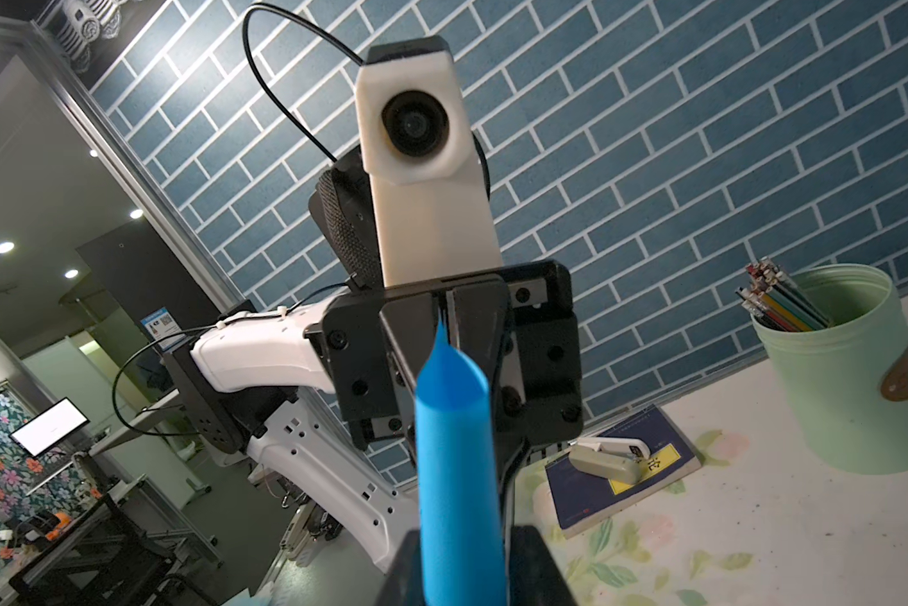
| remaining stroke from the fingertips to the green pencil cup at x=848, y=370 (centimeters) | 24.5 |
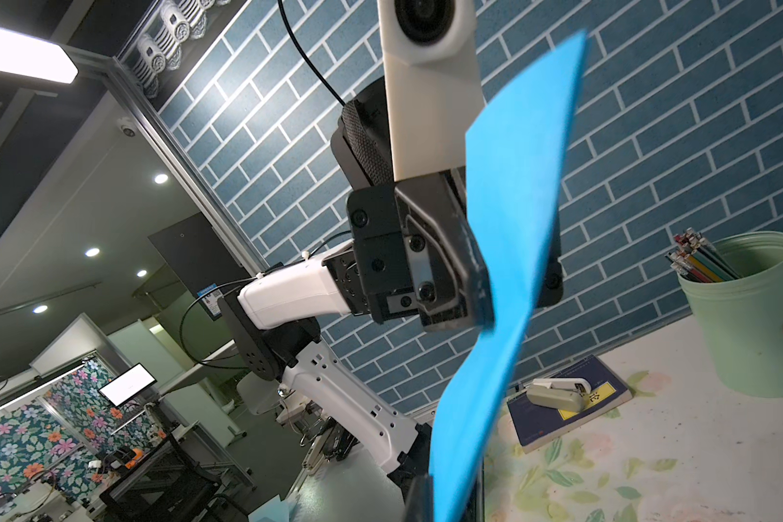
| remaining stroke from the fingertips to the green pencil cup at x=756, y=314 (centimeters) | 25.2 |
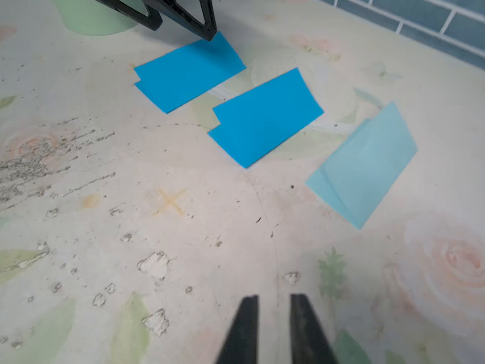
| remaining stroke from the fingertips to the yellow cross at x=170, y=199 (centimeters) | 12.6 |
